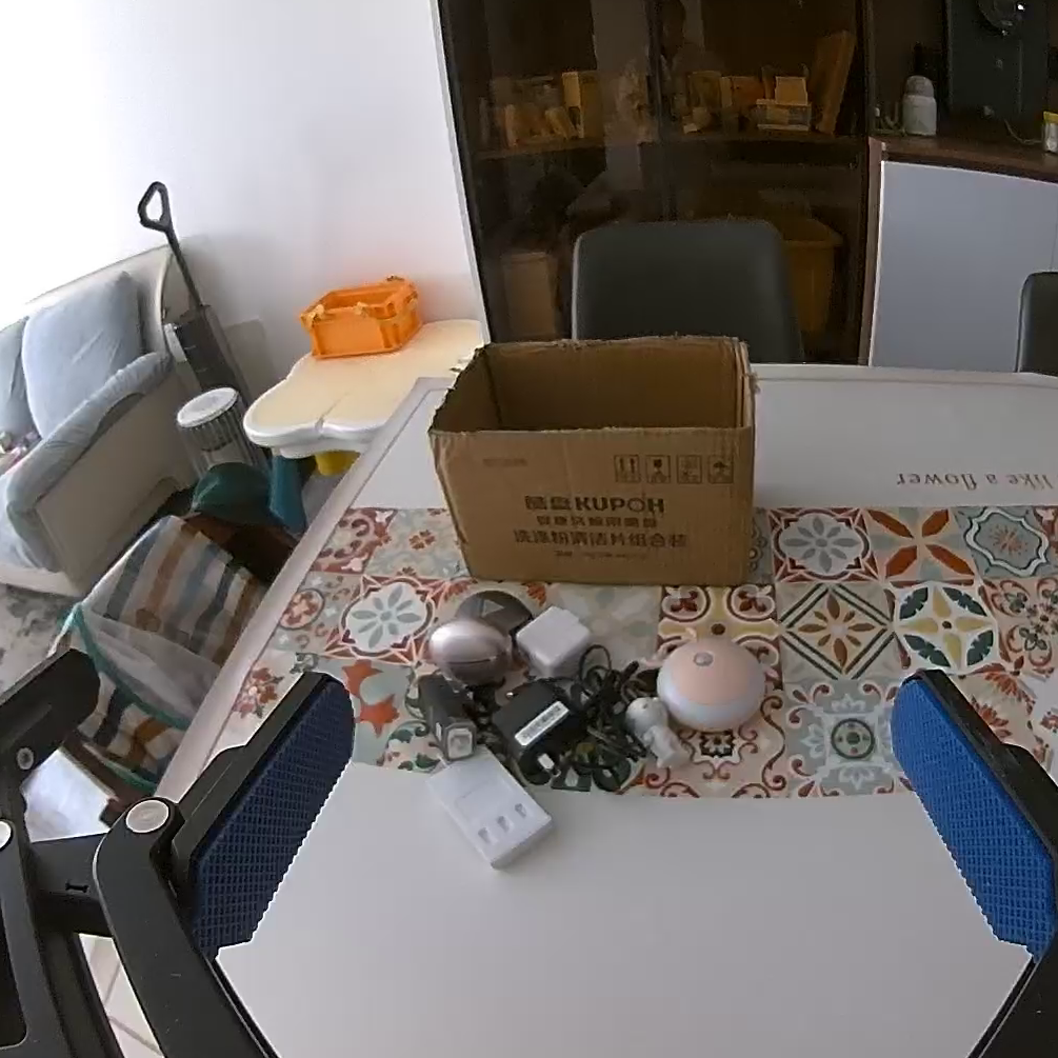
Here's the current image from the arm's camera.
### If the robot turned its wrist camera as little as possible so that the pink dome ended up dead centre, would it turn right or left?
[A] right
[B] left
A

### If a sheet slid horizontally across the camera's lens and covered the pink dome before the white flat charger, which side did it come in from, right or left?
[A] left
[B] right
B

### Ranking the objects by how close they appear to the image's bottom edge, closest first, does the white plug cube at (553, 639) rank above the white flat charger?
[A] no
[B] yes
A

